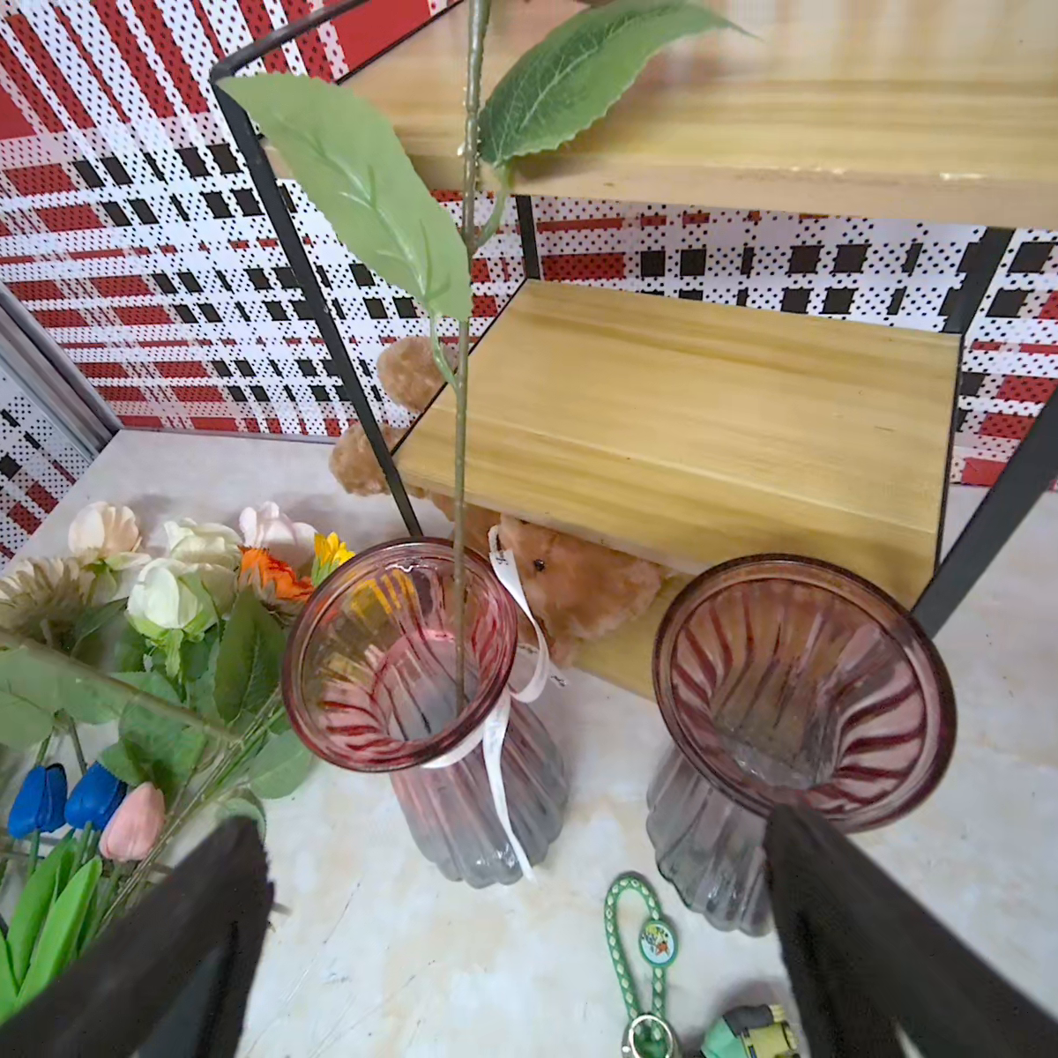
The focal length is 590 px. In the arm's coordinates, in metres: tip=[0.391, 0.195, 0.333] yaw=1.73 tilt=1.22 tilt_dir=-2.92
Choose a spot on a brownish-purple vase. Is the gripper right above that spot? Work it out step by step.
Brownish-purple vase: pixel (804, 686)
Where the gripper would land: (610, 1042)
Gap right in the image ≈ 0.099 m
Gap up in the image ≈ 0.094 m
Image right, in the arm's axes = (cos(yaw), sin(yaw)) = (cos(1.73), sin(1.73)) = (-0.159, 0.987)
Image up, in the arm's axes = (-sin(yaw), cos(yaw)) = (-0.987, -0.159)
Move = gap right × image right + gap up × image up = 0.099 × (-0.159, 0.987) + 0.094 × (-0.987, -0.159) = (-0.109, 0.083) m
Target = tip + move = (0.391, 0.195) + (-0.109, 0.083) = (0.282, 0.278) m
Length of the move = √((-0.109)² + 0.083²) = 0.137 m
Lined up (within 0.02 m)? 0.137 ≥ 0.02, so no
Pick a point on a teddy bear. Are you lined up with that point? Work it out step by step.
Teddy bear: pixel (575, 567)
Where the gripper would land: (610, 1042)
Gap right in the image ≈ 0.007 m, after correcting for the viewing angle (in raw pixels, the point is left of the landing spot)
Gap up in the image ≈ 0.218 m
Image right, in the arm's axes = (cos(yaw), sin(yaw)) = (cos(1.73), sin(1.73)) = (-0.159, 0.987)
Image up, in the arm's axes = (-sin(yaw), cos(yaw)) = (-0.987, -0.159)
Move = gap right × image right + gap up × image up = 0.007 × (-0.159, 0.987) + 0.218 × (-0.987, -0.159) = (-0.216, -0.028) m
Target = tip + move = (0.391, 0.195) + (-0.216, -0.028) = (0.175, 0.167) m
Length of the move = √((-0.216)² + (-0.028)²) = 0.218 m
Lined up (within 0.02 m)? 0.218 ≥ 0.02, so no
